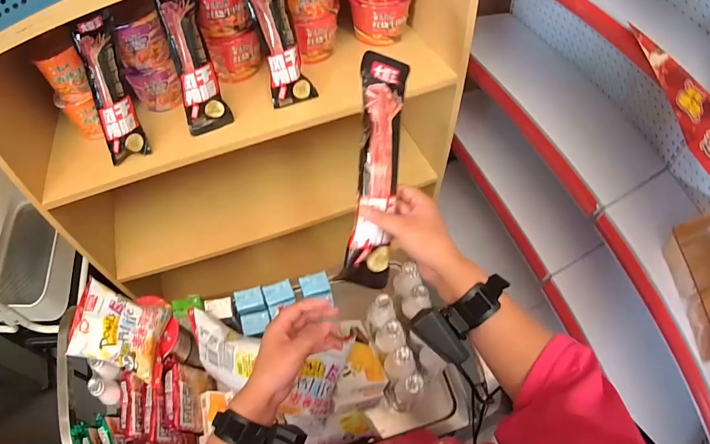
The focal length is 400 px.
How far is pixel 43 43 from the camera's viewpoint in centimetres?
53.5

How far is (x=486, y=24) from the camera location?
1.197m

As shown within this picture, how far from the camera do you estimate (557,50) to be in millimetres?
999

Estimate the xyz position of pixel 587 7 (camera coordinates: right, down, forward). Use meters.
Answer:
(0.400, -0.332, 0.519)

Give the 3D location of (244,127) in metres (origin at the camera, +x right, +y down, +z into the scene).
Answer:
(-0.195, -0.163, 0.676)

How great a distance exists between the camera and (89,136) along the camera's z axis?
64.4 cm

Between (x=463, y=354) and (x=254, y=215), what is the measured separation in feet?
2.165

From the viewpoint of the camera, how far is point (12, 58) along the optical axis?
514mm

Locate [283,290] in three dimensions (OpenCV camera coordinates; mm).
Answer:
(-124, 123, 700)

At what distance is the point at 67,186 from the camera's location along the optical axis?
0.617 m

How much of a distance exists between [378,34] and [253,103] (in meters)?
0.298

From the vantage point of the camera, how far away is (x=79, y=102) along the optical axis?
1.860ft

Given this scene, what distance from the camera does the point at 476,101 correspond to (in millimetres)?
1183

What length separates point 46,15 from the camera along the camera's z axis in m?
0.339
